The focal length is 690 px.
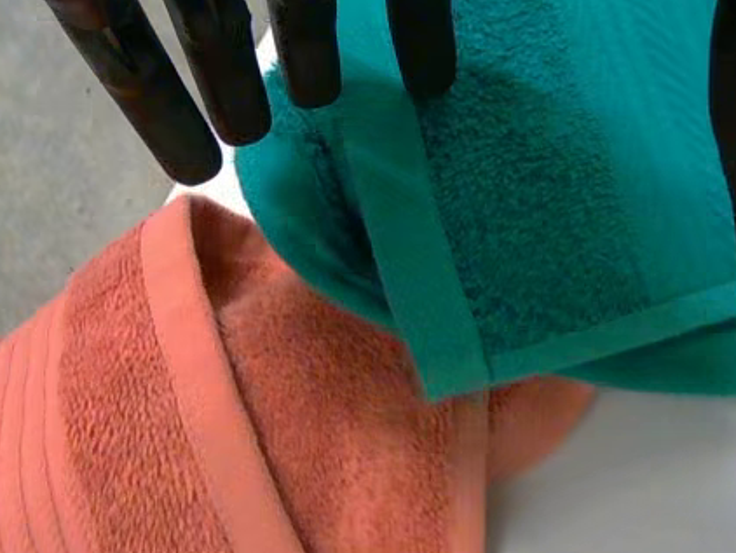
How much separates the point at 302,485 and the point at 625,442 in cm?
8.1

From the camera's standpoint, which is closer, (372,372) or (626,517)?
(626,517)

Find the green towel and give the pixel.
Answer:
(567, 196)

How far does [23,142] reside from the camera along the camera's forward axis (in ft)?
1.712

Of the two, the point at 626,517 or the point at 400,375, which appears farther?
the point at 400,375

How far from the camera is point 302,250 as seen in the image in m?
0.167

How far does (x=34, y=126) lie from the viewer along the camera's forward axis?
52.5cm

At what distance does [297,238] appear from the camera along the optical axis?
16.8 centimetres

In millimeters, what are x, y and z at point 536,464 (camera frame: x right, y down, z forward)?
(44, 49, 173)

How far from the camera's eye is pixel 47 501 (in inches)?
6.62

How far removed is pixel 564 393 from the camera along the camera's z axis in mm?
173

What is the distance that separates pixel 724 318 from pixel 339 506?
0.104 meters

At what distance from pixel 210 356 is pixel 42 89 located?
0.429 m

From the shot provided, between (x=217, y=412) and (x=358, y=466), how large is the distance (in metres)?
0.038

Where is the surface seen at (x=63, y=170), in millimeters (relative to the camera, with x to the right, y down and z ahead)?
(-227, -79, 538)

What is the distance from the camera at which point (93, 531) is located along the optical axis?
16.4 cm

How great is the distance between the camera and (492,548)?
17.1 cm

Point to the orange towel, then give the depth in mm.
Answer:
[131, 492], 167 mm
